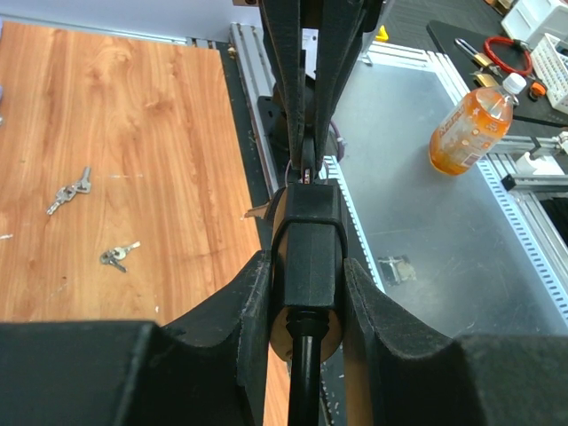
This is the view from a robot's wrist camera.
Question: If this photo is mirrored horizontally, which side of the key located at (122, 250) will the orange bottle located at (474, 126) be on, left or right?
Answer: left

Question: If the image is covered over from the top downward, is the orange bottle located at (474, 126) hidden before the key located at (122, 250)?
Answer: yes

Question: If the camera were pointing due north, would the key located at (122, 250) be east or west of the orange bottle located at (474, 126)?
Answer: west

